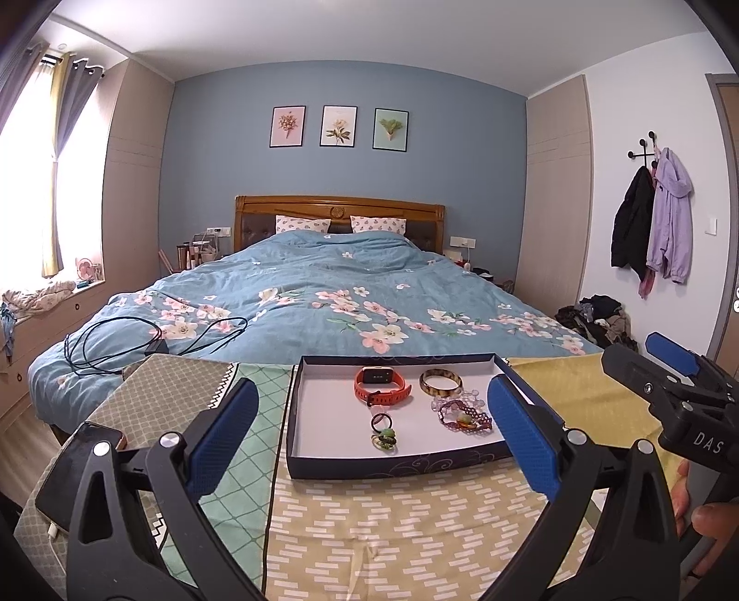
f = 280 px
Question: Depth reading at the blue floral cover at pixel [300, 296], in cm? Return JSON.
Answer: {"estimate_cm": 85}

